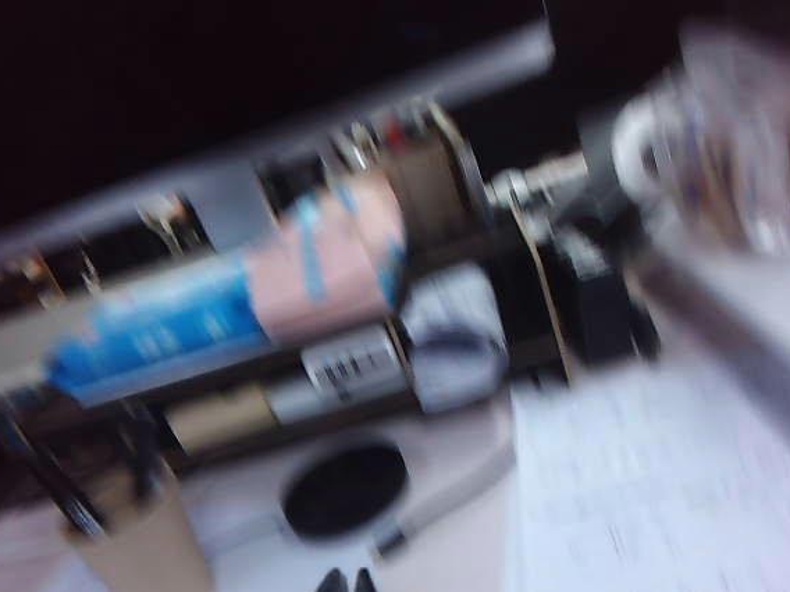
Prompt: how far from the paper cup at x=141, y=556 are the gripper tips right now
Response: 13.9 inches

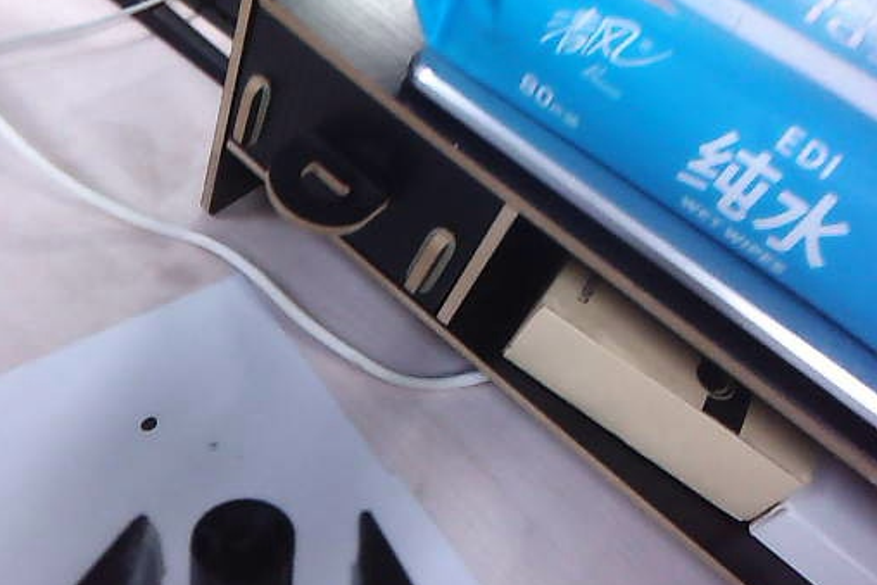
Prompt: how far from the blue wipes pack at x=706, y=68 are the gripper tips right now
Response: 5.9 inches

